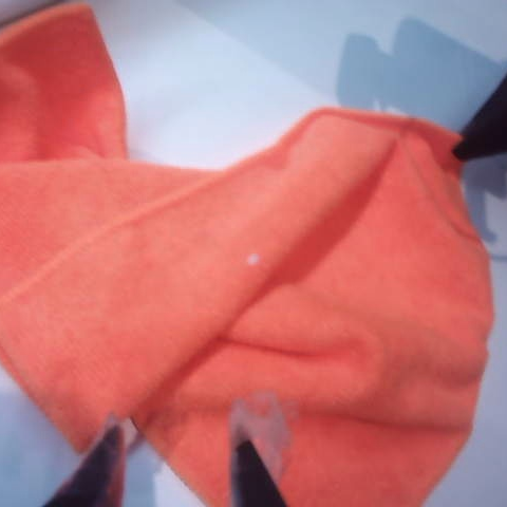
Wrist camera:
Prompt: sideways offset the cloth at (314, 274) vs gripper
Reply in plain English.
Response: Close to 5.1 centimeters right.

Prompt: Tell me whether the jaws would still fall short of the cloth at (314, 274) once pushed 20 centimeters along their axis.
Response: No.

